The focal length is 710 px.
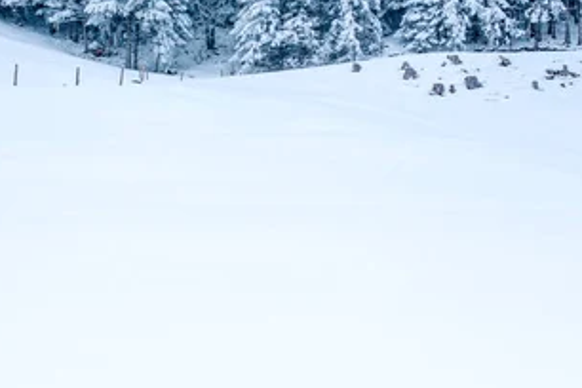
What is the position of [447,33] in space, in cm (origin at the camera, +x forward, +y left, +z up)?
(4000, -874, 910)

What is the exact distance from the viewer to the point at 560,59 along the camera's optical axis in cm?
2664

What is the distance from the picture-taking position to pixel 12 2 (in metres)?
46.0

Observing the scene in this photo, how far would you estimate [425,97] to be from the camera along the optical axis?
75.1ft

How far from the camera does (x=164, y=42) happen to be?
1721 inches

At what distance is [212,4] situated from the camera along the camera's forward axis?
50069mm

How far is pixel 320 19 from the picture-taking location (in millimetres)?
41702

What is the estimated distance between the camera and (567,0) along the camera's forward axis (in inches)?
1689

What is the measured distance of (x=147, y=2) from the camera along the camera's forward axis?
42585 mm

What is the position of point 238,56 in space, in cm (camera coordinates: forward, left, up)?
(4147, 312, 827)

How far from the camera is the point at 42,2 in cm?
4690

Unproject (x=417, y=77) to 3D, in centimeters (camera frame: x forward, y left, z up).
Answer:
(2506, -440, 416)
